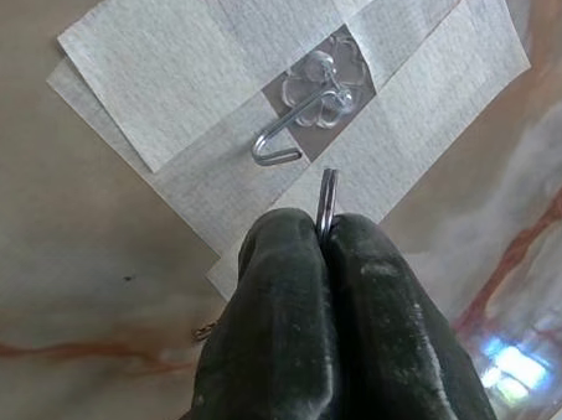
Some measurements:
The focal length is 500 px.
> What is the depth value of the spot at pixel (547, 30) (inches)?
roughly 5.9 inches
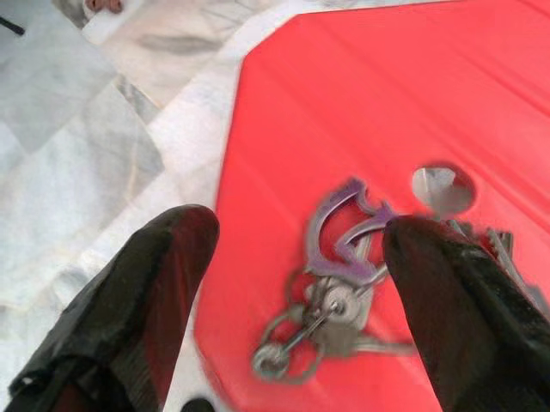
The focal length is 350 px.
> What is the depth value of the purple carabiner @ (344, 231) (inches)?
roughly 7.3 inches
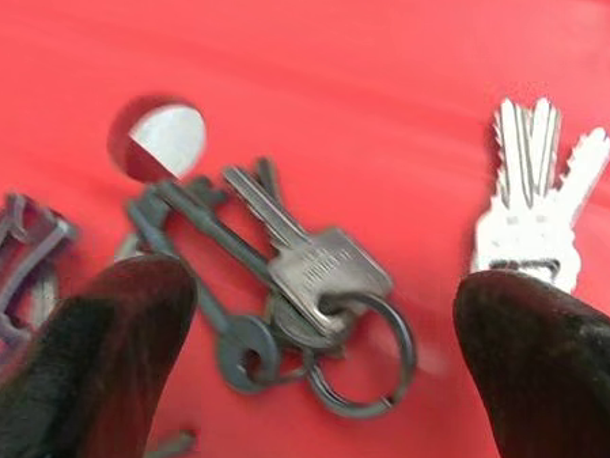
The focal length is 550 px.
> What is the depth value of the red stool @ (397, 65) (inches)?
roughly 5.7 inches
